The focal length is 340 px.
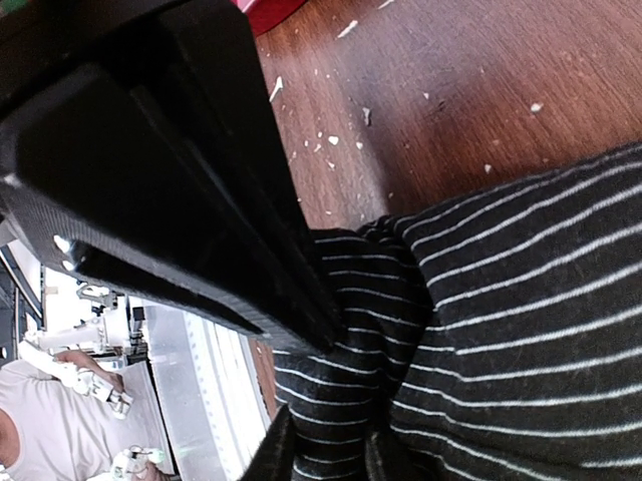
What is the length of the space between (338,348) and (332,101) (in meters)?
0.094

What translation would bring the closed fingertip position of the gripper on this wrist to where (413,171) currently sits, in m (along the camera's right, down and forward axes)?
(0.025, -0.075, 0.006)

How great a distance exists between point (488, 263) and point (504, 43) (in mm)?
57

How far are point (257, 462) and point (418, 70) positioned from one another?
11.4 cm

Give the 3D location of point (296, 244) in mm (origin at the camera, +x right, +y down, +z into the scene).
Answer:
(-6, 1, 70)

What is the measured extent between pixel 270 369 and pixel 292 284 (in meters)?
0.128

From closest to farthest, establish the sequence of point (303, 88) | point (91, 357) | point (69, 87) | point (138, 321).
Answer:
point (69, 87)
point (303, 88)
point (138, 321)
point (91, 357)

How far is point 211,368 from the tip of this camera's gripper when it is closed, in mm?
197

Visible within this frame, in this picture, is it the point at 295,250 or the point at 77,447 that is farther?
the point at 77,447

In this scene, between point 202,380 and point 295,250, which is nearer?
point 295,250

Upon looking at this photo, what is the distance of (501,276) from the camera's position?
0.060 metres

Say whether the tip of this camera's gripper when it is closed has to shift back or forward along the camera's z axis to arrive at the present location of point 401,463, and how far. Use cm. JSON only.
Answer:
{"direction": "back", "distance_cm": 3.1}

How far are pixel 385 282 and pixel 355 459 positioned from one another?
0.051 meters

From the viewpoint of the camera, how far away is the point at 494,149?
0.076m

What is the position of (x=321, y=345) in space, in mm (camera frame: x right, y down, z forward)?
(-1, 26, 81)

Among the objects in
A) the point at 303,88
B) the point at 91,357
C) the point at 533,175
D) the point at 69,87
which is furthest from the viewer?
the point at 91,357

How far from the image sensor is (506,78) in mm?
71

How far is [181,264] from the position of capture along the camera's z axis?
0.052 metres

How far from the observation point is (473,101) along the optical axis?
3.13 inches

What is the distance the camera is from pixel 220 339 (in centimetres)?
24.2

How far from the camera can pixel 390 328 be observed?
0.273 ft

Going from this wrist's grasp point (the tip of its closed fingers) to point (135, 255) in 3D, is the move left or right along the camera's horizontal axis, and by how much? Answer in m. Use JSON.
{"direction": "left", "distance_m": 0.031}

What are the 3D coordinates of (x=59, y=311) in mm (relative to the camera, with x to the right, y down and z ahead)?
(-2576, 708, 2567)

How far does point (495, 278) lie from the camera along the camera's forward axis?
6.1 centimetres

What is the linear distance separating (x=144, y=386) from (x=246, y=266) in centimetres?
105.8

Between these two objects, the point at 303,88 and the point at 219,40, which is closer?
the point at 219,40

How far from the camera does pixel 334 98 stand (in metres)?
0.128
